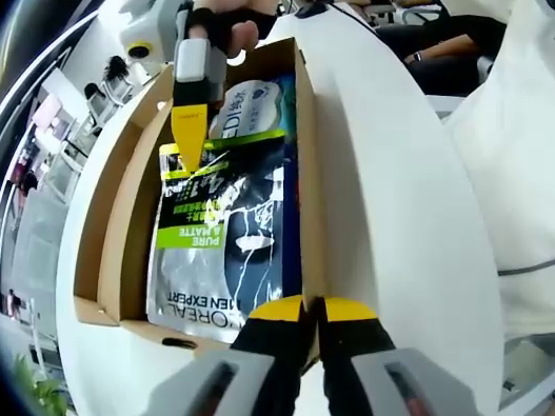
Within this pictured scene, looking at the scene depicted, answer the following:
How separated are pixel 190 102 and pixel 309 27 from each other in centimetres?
45.3

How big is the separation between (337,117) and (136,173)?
242 millimetres

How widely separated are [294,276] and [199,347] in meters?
0.08

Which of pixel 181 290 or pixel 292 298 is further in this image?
pixel 181 290

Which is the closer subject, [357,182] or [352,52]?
[357,182]

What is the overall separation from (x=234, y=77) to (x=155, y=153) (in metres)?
0.14

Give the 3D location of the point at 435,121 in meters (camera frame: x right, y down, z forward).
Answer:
(0.173, -0.097, 0.188)

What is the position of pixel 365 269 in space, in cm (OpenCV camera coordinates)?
(7.0, 5.0, 16.5)

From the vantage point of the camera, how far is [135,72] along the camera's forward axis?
2.60 meters

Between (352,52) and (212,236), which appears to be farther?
(352,52)

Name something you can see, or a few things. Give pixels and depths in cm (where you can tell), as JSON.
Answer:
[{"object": "brown cardboard shoe box", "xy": [311, 154]}, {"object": "white table", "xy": [398, 197], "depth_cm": 17.7}, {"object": "white shirt", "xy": [544, 154]}]

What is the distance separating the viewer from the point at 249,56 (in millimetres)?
220

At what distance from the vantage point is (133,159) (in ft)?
0.93

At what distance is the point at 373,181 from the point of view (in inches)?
7.56

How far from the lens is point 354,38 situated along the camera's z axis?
311mm

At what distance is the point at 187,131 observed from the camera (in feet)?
0.47

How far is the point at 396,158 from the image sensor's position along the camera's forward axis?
191 mm

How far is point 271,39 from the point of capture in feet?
1.40
